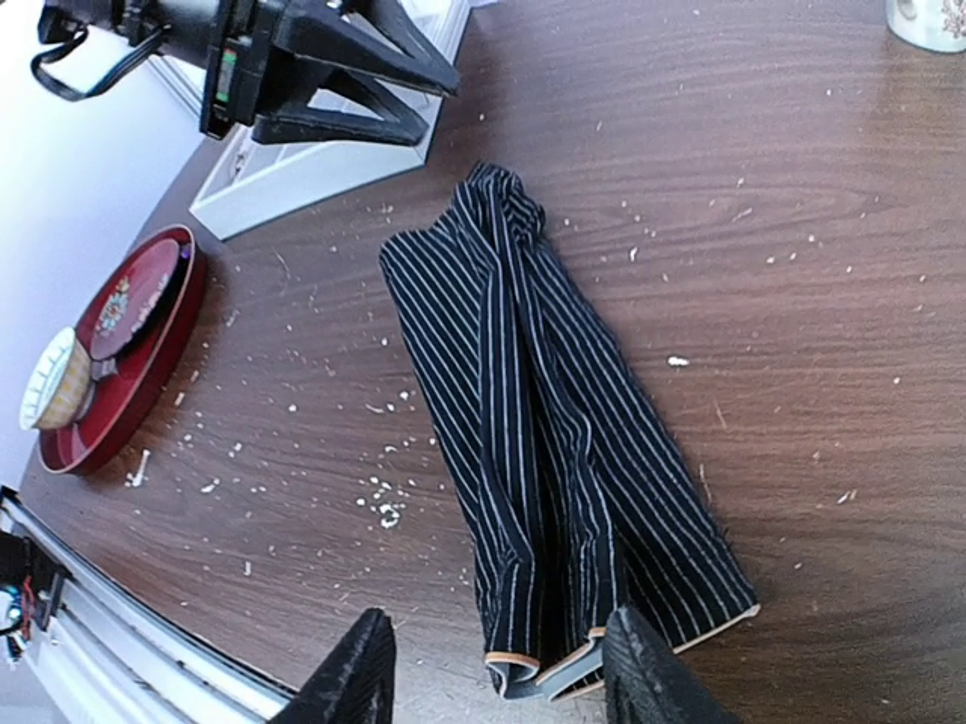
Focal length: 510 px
In this picture, the red dish at column 126, row 414 is positioned, with respect to the striped fabric at column 515, row 444, to the left.
the striped fabric at column 515, row 444 is the destination; in depth from the camera, the red dish at column 126, row 414 goes closer
